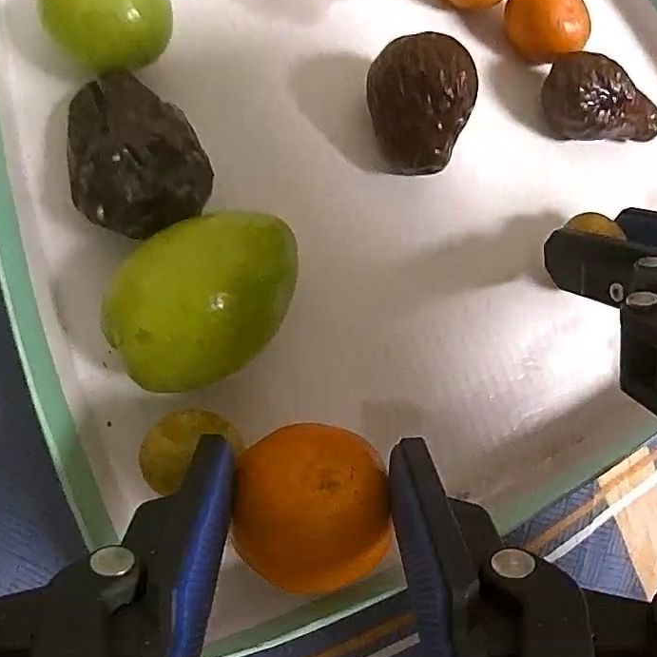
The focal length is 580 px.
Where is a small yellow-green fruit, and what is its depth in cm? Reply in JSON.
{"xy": [174, 442], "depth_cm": 12.9}
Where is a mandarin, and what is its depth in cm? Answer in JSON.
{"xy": [312, 509], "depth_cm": 10.9}
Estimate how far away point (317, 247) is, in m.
0.169
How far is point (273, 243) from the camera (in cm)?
13.9
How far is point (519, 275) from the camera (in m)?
0.180
